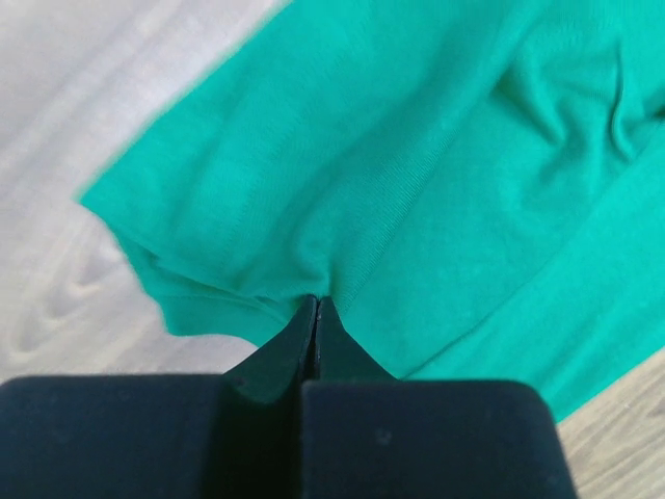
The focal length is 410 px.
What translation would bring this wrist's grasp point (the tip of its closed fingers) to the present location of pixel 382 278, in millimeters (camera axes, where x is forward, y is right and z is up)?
(49, 29, 5)

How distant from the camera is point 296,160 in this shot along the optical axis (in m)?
0.185

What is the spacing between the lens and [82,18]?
165 millimetres

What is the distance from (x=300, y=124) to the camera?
18.0 centimetres

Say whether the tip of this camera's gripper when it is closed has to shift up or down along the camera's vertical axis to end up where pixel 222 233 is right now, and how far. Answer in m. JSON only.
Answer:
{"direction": "up", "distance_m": 0.026}

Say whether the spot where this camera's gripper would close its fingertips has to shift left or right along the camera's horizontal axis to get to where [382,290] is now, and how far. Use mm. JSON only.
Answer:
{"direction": "right", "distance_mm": 29}

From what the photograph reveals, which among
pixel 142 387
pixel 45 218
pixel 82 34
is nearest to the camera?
pixel 142 387

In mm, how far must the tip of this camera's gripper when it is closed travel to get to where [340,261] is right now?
38

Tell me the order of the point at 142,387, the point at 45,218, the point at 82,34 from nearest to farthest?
the point at 142,387 < the point at 82,34 < the point at 45,218

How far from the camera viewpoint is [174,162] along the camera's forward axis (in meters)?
0.182

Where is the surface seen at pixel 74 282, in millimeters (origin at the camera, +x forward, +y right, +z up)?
(197, -127, -13)

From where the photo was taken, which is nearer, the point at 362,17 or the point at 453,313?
the point at 362,17

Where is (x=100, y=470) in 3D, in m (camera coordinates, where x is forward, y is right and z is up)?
(0.030, -0.017, -0.016)

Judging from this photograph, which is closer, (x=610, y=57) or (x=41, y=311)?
(x=610, y=57)

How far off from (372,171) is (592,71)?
106mm

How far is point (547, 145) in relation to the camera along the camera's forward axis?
0.186 meters

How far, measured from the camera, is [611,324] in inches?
8.45

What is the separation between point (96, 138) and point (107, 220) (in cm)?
3.7

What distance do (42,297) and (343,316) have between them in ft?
0.487

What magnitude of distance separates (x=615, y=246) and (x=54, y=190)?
27.2 centimetres

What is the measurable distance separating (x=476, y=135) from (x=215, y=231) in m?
0.128

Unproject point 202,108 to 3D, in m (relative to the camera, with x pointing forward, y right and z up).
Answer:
(0.177, -0.058, 0.064)

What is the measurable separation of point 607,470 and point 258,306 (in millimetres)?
237

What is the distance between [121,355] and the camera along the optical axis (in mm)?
209

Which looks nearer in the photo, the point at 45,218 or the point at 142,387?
the point at 142,387

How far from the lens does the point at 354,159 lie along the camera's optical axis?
0.597 feet

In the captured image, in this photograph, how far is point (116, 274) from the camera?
19.7 cm
